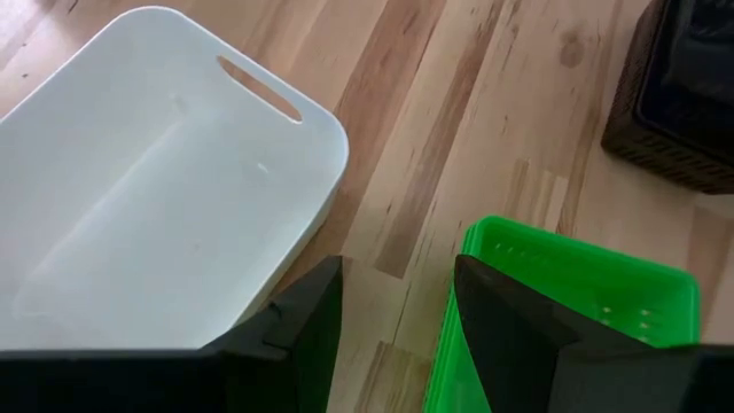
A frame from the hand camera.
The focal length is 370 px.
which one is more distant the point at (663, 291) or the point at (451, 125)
the point at (451, 125)
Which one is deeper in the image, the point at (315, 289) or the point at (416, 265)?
the point at (416, 265)
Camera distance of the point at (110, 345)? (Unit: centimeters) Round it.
22 cm
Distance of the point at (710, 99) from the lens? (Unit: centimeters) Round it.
23 cm
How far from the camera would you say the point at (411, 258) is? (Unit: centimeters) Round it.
25 cm
